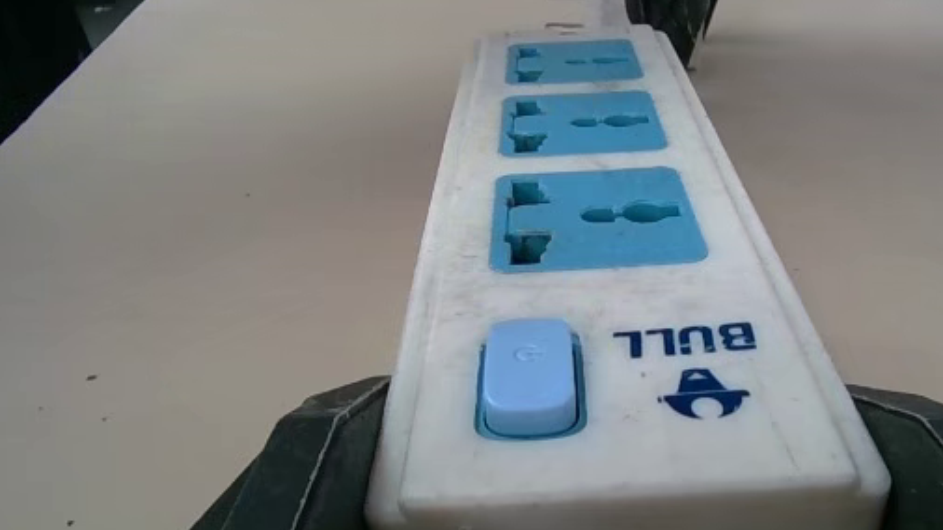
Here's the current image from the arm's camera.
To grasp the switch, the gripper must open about 1.0 centimetres.
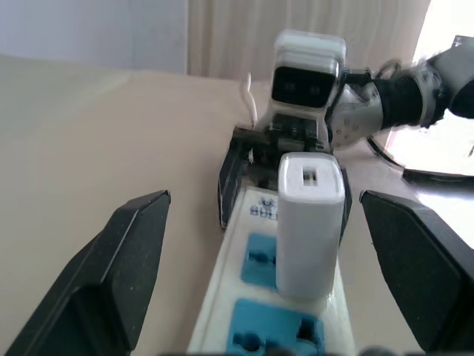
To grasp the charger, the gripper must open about 2.2 centimetres.
